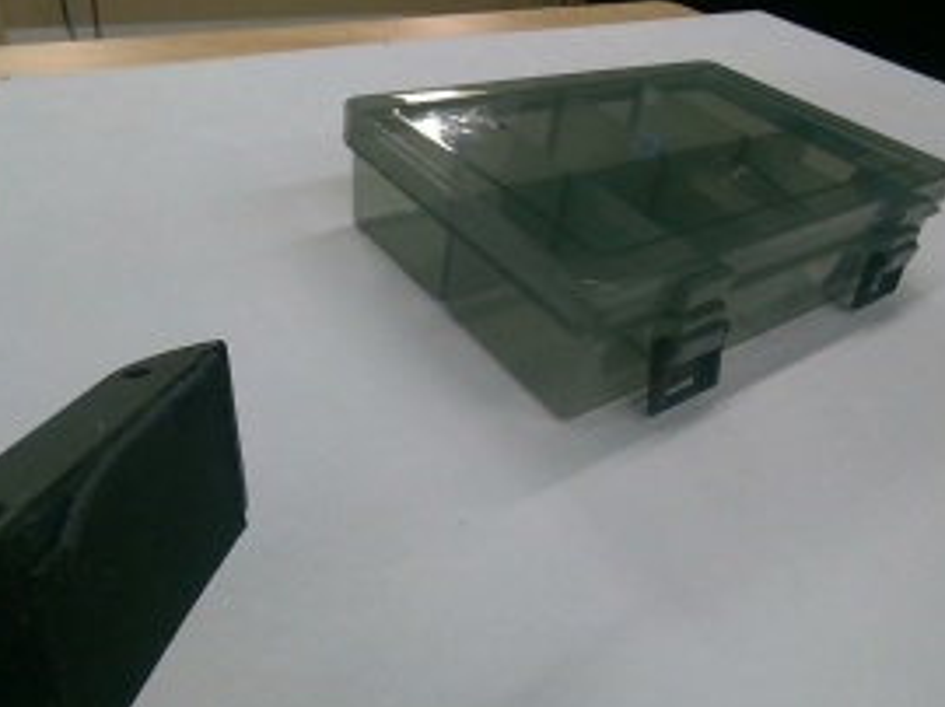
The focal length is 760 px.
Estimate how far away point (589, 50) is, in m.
0.508
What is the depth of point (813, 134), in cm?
31.4
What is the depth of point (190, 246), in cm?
25.7
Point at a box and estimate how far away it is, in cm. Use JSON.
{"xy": [628, 211], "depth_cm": 23.0}
